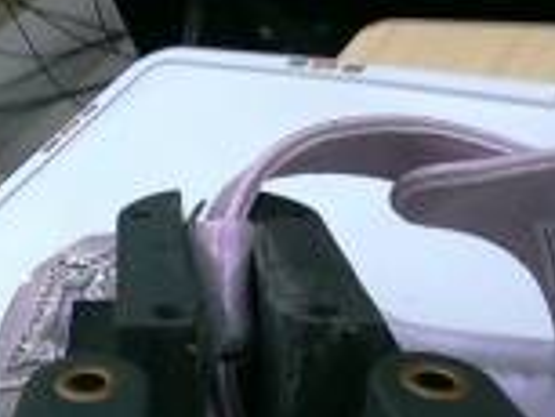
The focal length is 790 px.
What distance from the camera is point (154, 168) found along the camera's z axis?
31.0cm

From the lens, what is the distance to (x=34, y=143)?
1877mm

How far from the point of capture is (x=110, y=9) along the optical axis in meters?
2.069

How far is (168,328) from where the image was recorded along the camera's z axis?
7.9 centimetres

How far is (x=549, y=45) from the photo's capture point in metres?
0.581

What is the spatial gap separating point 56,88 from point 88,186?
182.5 centimetres

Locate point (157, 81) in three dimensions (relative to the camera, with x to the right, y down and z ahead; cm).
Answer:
(-5.6, -5.8, 35.8)

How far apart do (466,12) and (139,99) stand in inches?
37.04

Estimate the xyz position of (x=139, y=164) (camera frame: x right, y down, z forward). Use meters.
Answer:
(-0.056, -0.018, 0.315)

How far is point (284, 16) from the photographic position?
1.423 metres

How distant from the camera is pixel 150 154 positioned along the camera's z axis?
0.318m

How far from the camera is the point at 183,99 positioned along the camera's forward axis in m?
0.341

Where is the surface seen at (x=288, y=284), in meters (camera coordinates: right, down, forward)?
(0.001, 0.008, 0.088)

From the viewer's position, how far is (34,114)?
1.982m
